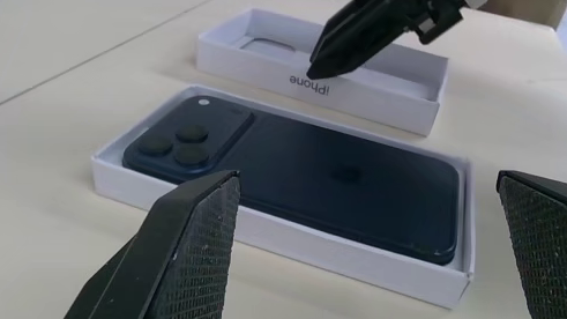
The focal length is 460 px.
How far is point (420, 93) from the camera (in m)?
0.364
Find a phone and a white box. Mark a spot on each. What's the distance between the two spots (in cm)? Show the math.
Phone: at (347, 186), depth ≈ 22.0 cm
White box: at (437, 284), depth ≈ 18.7 cm
Gap in the image plane ≈ 5.2 cm
Depth gap = 22.0 − 18.7 = 3.3 cm
Distance = √(gap in the image plane² + depth gap²) = √(5.2² + 3.3²) = 6.2 cm
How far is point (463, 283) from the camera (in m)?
0.183
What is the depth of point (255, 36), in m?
0.401
